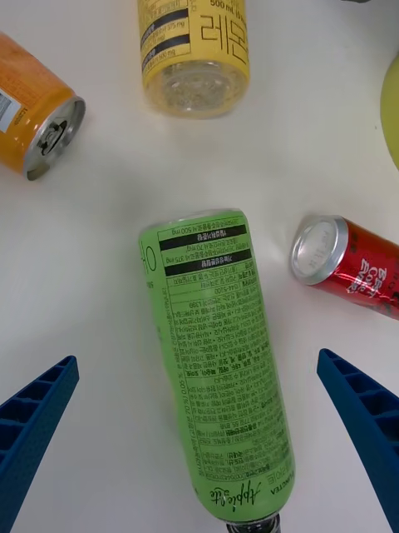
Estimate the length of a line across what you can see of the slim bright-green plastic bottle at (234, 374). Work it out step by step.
Physical span ≈ 5.7 cm
Edges: (172, 387), (275, 366)
Apparent span = sqrt((275 - 172)^2 + (387 - 366)^2) = 105 px
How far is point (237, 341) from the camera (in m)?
0.161
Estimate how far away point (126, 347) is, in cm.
20.5
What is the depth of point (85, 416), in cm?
19.6
